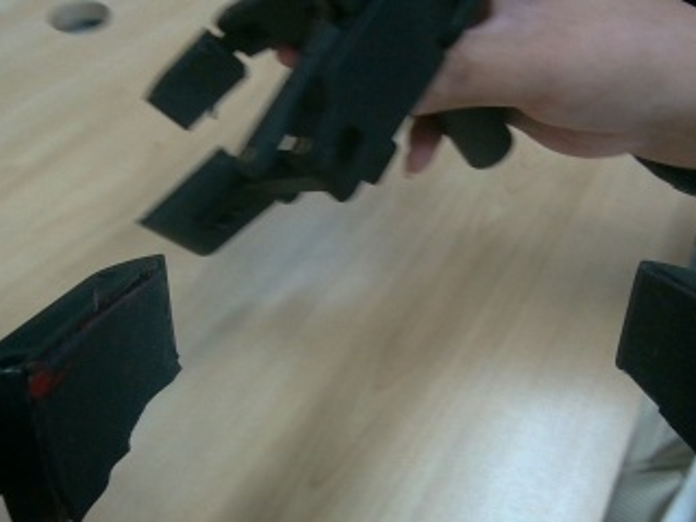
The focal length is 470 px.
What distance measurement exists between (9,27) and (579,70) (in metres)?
0.467

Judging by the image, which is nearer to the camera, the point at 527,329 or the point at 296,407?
the point at 296,407

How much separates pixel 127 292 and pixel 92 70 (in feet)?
1.273

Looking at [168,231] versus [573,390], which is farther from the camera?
[573,390]

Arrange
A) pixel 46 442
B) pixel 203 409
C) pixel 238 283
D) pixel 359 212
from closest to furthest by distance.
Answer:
1. pixel 46 442
2. pixel 203 409
3. pixel 238 283
4. pixel 359 212

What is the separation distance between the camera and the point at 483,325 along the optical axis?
0.285 m

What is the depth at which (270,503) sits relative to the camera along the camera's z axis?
22.7 cm

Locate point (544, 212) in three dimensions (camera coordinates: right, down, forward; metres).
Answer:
(0.140, -0.035, 0.334)

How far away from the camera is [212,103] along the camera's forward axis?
21.5cm

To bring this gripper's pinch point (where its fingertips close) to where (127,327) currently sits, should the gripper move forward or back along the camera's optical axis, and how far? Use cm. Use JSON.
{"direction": "back", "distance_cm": 4.0}

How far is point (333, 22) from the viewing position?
0.482ft

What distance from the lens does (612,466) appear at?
0.244 m

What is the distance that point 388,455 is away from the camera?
24.2cm

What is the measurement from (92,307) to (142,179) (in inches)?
11.29

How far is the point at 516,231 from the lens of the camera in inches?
12.76

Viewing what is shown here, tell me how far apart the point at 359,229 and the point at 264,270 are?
0.227 feet

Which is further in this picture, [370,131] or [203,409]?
[203,409]

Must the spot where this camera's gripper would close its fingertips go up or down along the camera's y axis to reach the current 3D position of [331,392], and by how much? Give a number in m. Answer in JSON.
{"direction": "down", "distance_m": 0.064}

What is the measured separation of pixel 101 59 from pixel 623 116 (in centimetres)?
39.4

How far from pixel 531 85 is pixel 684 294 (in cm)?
9.7

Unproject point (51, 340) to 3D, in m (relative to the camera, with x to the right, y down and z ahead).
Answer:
(-0.038, 0.010, 0.060)

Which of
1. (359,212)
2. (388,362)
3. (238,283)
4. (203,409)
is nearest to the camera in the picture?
(203,409)

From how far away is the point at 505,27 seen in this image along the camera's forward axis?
14.4 cm

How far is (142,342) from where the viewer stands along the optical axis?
7.7cm

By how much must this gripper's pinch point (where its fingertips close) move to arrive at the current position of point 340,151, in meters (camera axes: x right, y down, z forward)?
(-0.013, -0.040, 0.026)

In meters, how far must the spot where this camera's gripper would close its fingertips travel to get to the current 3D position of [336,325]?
0.169

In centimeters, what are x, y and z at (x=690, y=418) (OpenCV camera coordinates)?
(5.7, 2.6, 7.7)
